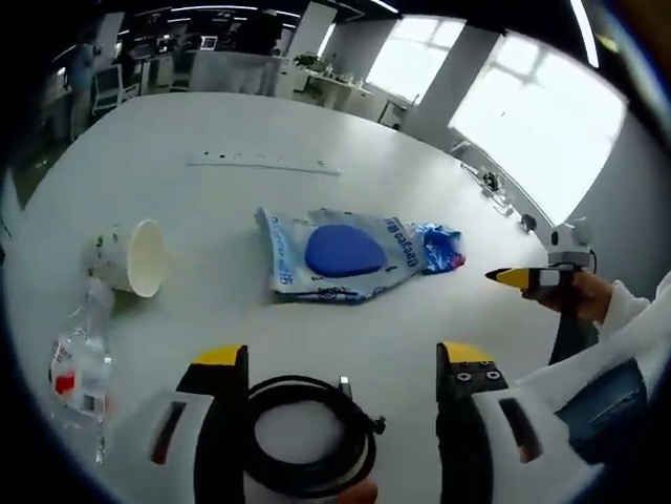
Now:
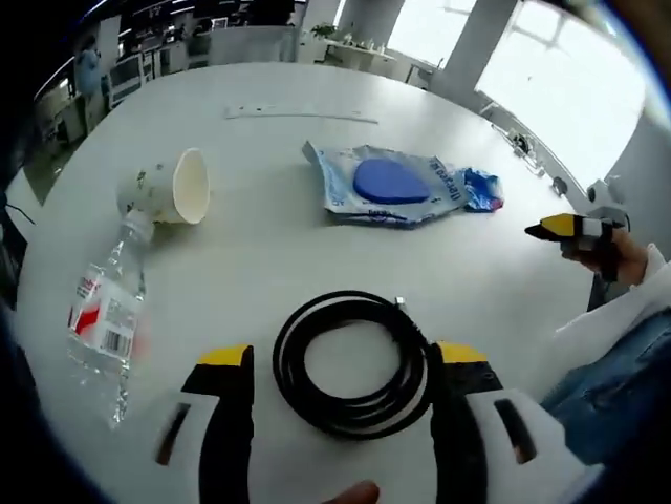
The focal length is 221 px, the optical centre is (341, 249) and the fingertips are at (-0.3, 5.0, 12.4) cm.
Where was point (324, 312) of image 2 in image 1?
[270, 393]
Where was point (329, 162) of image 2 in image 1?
[282, 231]
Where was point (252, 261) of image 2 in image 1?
[203, 340]
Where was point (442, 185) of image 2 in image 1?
[400, 250]
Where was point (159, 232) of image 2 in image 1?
[120, 298]
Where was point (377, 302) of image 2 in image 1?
[320, 387]
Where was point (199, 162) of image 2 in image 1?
[154, 234]
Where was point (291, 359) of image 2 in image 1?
[244, 432]
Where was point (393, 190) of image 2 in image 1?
[346, 262]
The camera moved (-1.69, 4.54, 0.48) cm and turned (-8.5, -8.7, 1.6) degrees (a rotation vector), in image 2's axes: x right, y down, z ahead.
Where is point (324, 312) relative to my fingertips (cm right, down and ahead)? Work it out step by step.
Match in image 1: (270, 393)
Lens distortion: too large to triangulate
Depth ≈ 15.3 cm
Right of the camera = (x − centre x) × depth ÷ focal length = (324 − 341) × 15.3 ÷ 221 = -1.2 cm
Down from the camera = (y − centre y) × depth ÷ focal length = (312 − 249) × 15.3 ÷ 221 = 4.4 cm
From the fingertips = (right, down, depth) − fingertips = (-1.2, 4.4, 15.3) − (-0.3, 5.0, 12.4) = (-0.9, -0.6, 2.9) cm
Between the fingers? no
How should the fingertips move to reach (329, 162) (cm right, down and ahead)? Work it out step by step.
Match in image 1: (282, 231)
Lens distortion: too large to triangulate
Depth ≈ 24.7 cm
Right of the camera ≈ -1.4 cm
Down from the camera ≈ -10.3 cm
From the fingertips = (right, down, depth) − fingertips = (-1.4, -10.3, 24.7) − (-0.3, 5.0, 12.4) = (-1.1, -15.3, 12.3) cm
Between the fingers? no
